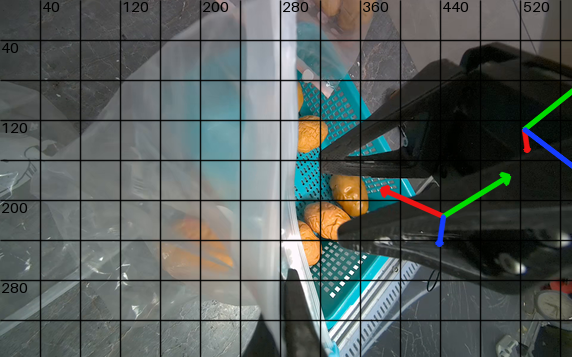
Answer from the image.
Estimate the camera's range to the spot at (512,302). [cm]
About 57.2 cm from the camera.
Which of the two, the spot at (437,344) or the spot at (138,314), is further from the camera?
The spot at (437,344) is more distant.
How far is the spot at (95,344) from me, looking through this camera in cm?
25.7 cm from the camera.
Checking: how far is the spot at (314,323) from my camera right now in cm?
Around 6.7 cm.
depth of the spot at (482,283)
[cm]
About 8.9 cm.
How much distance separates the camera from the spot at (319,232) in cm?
Roughly 34.1 cm from the viewpoint.
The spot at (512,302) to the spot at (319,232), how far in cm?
Somewhere around 68.6 cm.
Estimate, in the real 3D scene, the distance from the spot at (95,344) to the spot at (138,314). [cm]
Close to 5.2 cm.
